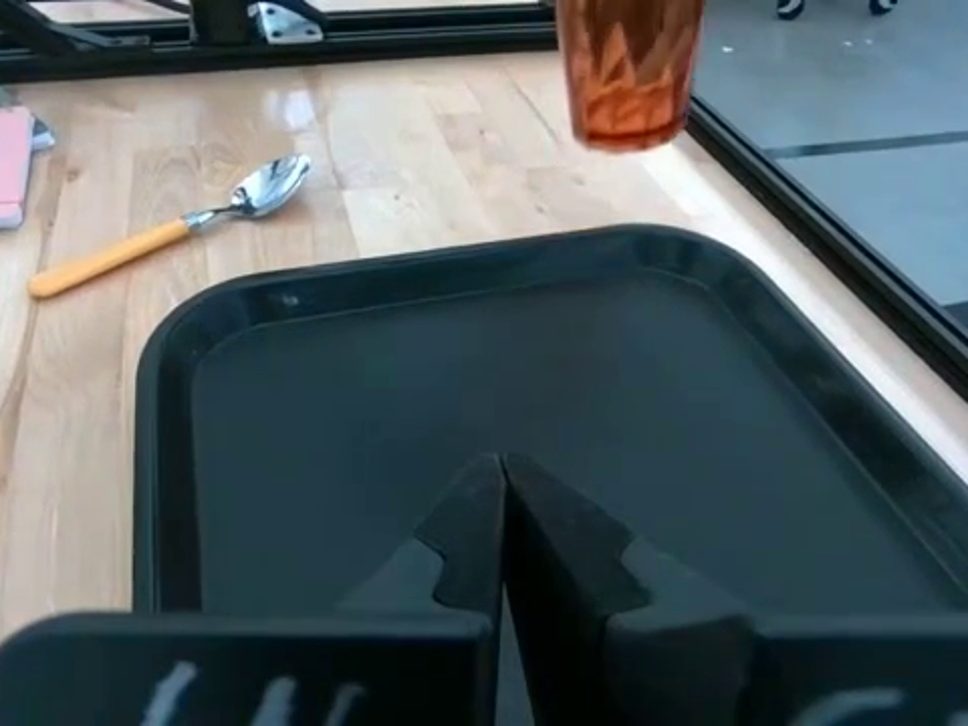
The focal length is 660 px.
**To move the yellow handle closer to the middle of the picture, which way would it have to go, left or right?
A: right
B: left**
A

**To push the yellow handle out of the shot without it ever being centred, should the camera turn right or left?
A: left
B: right**
B

